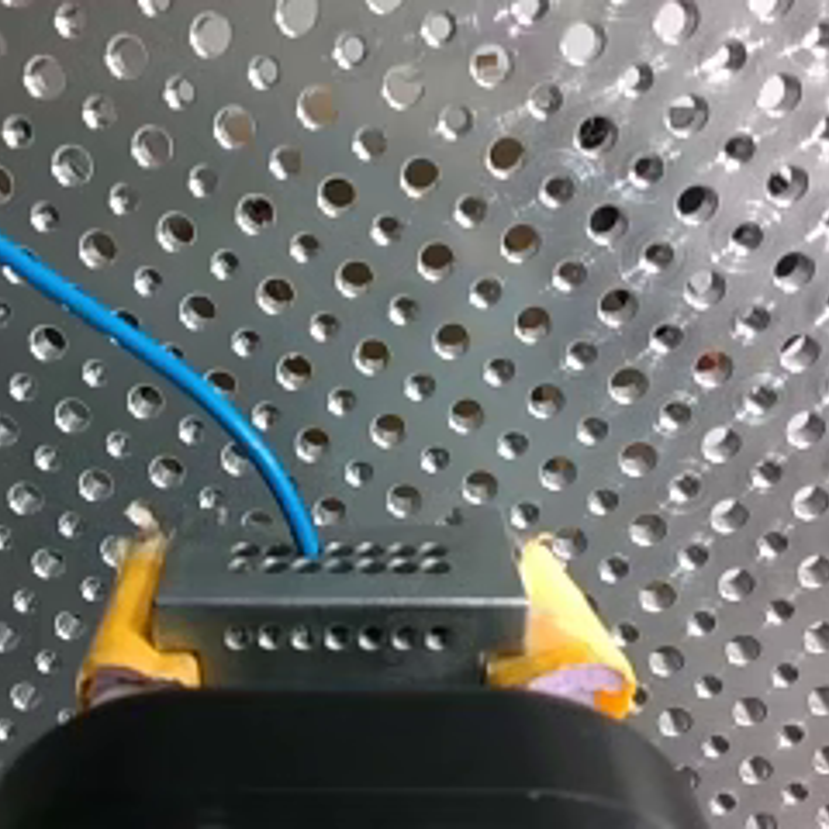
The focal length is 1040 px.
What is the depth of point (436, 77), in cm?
23.4
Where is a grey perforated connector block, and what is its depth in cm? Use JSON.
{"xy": [385, 613], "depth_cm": 11.1}
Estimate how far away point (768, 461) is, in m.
0.262
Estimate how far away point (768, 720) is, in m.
0.288
